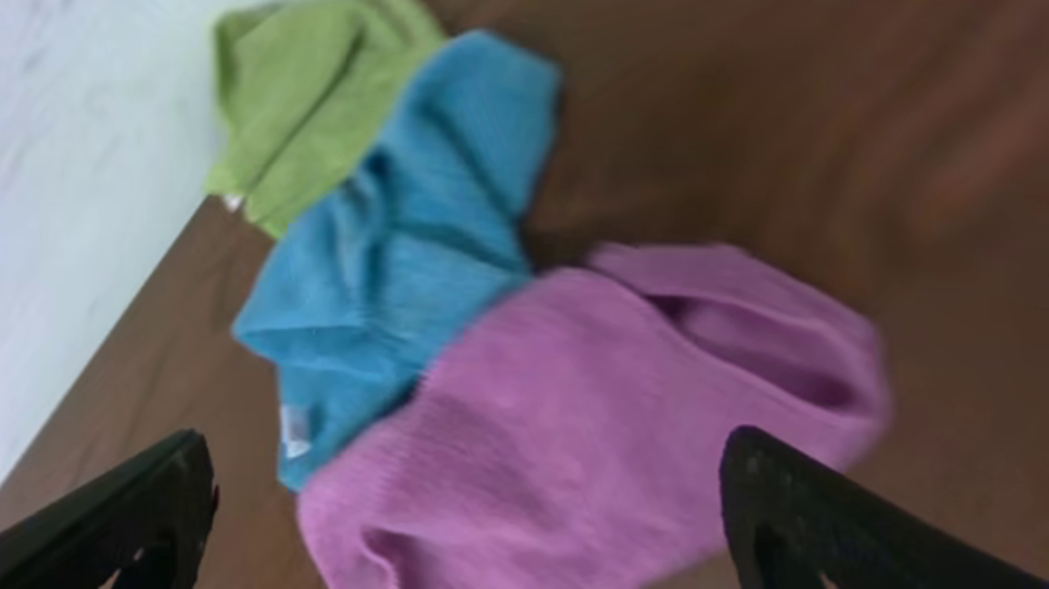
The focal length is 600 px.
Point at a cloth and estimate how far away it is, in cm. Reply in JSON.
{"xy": [396, 260], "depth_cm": 25.7}
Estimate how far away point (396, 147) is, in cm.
26.8
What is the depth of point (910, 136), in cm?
20.3
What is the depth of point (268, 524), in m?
0.328
